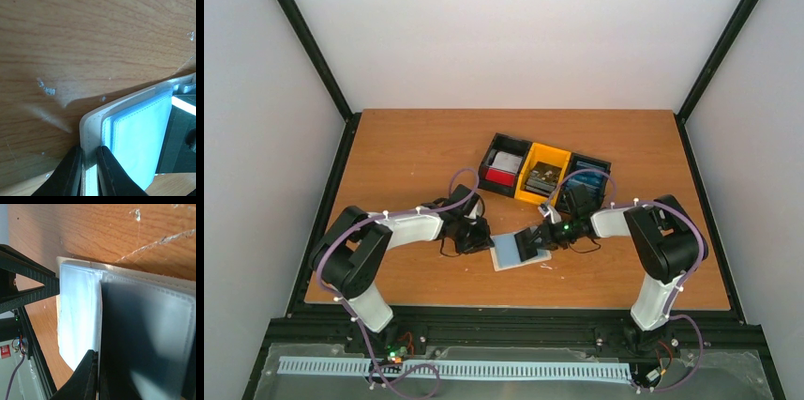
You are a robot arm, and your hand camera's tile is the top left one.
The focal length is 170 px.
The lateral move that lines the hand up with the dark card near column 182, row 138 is 78 millimetres to the right.
